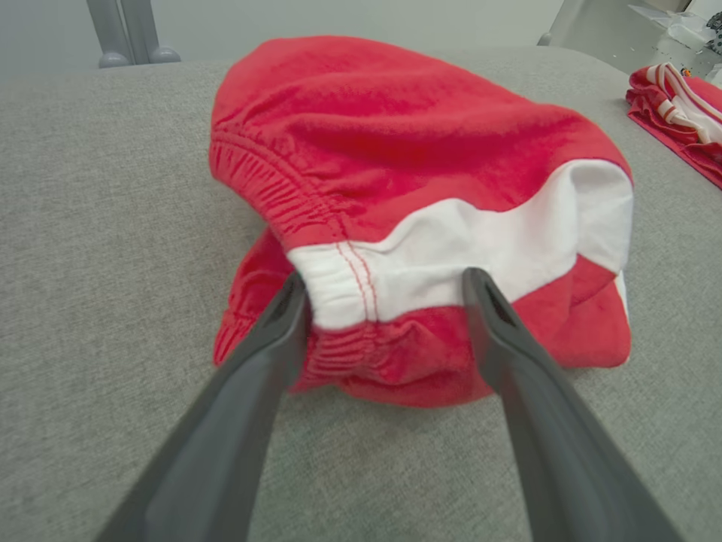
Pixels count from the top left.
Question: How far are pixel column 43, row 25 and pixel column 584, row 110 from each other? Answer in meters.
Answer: 0.628 m

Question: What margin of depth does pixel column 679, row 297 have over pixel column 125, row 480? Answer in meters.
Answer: 0.093 m

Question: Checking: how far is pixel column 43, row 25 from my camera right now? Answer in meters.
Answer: 0.434 m

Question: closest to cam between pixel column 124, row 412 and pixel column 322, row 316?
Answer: pixel column 322, row 316

